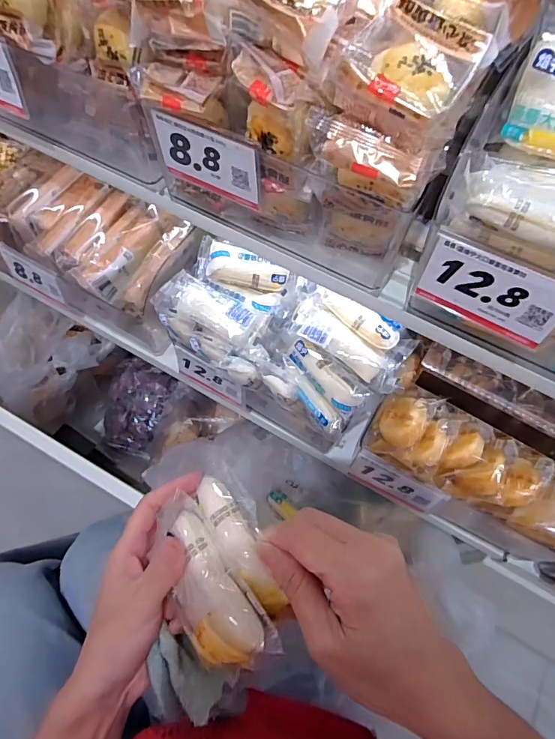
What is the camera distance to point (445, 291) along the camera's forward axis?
0.334 meters

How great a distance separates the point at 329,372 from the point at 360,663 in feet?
0.897

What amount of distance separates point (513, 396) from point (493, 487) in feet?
0.473

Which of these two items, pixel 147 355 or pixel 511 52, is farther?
pixel 147 355

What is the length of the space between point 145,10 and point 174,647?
1.433 feet

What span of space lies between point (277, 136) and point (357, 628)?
12.31 inches

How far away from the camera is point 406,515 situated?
596 millimetres

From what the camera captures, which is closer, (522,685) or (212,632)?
(212,632)

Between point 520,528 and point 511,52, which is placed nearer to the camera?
point 511,52

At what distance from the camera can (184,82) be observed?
13.30 inches

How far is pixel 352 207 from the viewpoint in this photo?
0.335m

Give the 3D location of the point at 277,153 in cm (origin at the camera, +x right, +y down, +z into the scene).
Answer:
(0.0, -15.8, 33.1)

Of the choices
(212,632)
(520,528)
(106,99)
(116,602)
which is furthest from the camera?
(520,528)

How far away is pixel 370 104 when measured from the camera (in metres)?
0.260

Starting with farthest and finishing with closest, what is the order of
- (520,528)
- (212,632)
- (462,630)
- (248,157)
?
(462,630)
(520,528)
(248,157)
(212,632)

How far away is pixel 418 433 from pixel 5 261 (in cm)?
57.5

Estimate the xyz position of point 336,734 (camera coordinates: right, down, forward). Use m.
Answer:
(0.051, 0.318, 0.394)

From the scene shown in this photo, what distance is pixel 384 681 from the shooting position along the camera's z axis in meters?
0.229

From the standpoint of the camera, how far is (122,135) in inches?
17.02

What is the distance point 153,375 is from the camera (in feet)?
2.923

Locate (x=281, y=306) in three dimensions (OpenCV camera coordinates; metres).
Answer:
(0.005, -0.069, 0.502)

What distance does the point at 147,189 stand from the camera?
1.520 feet

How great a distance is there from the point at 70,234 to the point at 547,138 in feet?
1.741
